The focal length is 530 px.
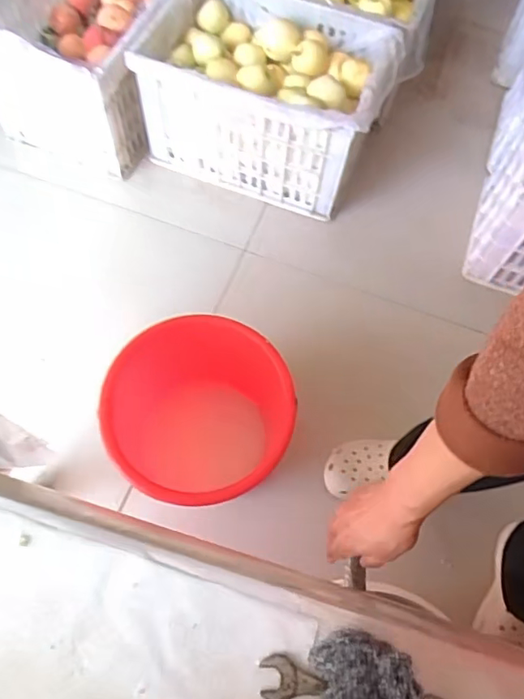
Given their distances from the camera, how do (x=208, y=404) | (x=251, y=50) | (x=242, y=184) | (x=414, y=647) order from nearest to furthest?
(x=414, y=647), (x=208, y=404), (x=251, y=50), (x=242, y=184)

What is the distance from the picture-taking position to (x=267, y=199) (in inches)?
50.48

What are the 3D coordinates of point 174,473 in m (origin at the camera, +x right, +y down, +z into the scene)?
(-0.171, 0.243, 1.051)

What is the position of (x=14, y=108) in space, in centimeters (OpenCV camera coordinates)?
(-57.2, -55.7, 121.1)

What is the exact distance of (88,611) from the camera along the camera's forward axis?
47.8cm

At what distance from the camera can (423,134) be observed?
1.382m

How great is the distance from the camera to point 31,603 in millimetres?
477

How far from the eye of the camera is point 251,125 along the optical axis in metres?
1.090

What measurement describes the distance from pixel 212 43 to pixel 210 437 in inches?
34.45

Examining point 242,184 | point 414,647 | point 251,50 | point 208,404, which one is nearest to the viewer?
point 414,647

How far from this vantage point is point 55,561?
0.491 metres

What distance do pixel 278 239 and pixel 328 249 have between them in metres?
0.123

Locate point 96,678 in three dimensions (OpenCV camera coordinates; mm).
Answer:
(-140, 278, 459)

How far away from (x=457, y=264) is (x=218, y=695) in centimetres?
121.4

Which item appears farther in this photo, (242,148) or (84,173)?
(84,173)

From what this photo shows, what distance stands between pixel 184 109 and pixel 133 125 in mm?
199

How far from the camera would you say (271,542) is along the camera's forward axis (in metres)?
1.094

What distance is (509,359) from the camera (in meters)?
0.315

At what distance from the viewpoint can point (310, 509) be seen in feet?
3.692

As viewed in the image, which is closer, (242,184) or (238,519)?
(238,519)

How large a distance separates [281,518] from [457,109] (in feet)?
3.664

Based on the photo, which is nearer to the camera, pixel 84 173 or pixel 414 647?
pixel 414 647

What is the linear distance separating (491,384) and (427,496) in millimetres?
138
